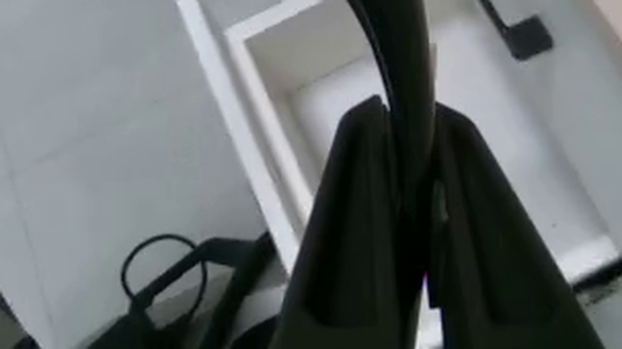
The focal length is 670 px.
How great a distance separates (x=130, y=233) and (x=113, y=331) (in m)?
0.328

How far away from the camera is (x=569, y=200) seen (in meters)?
0.596

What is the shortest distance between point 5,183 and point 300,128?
75.9 cm

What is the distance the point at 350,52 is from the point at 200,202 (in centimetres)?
47.1

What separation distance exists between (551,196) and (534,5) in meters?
0.299

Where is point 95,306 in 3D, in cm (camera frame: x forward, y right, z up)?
(111.6, -34.7, -21.3)

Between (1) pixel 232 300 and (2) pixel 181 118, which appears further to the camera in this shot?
(2) pixel 181 118

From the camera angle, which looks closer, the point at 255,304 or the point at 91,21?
the point at 255,304

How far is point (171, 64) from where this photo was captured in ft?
3.736

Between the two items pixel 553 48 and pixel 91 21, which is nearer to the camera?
pixel 553 48

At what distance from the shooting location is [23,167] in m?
1.221

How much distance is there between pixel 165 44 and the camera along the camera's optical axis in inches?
45.26

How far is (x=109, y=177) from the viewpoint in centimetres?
114.8

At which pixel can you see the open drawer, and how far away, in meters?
(323,103), 0.705 meters

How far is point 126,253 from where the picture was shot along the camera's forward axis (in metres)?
1.110

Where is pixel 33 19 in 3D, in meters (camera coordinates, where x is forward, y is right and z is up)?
(1.270, -0.516, 0.290)

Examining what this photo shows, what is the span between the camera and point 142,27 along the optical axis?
117.4 centimetres

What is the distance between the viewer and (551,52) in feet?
1.194
